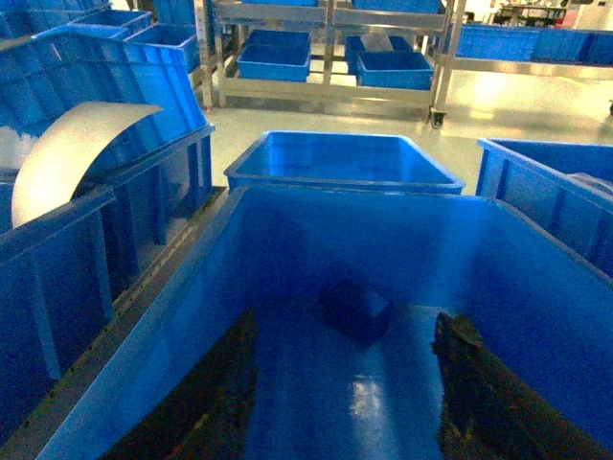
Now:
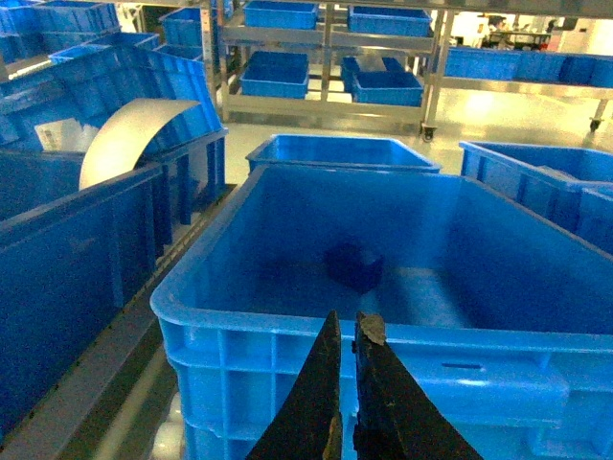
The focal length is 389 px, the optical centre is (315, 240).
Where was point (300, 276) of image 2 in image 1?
[290, 321]
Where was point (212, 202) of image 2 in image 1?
[196, 209]
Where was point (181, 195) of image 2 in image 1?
[152, 211]
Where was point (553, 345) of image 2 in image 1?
out of view
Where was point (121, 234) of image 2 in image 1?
[53, 289]
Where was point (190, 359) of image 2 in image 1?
out of view
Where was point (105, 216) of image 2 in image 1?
[23, 273]
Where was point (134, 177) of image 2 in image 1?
[70, 213]
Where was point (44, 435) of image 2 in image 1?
out of view
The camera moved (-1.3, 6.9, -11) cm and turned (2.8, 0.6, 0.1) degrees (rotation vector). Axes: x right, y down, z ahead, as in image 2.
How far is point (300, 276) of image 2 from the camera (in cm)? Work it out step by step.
Match in image 1: (290, 321)
Lens distortion: small
With the camera's turn undone = (290, 321) rotated by (-2.8, -0.6, -0.1) degrees = (286, 341)
Shift in y = 341 - 276 = 65 px
Pixels from centre = 341 - 240 = 101 px
Depth = (focal length * move down - pixels from centre * move ahead) / shift = (389 * 6.9 - 101 * (-11)) / 65 = (2684.1 - (-1111)) / 65 = 3795.1 / 65 = 58.4 cm
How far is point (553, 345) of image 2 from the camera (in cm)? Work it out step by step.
Match in image 1: out of view, so can't triangulate
Depth by eye ≈ 18.2 cm
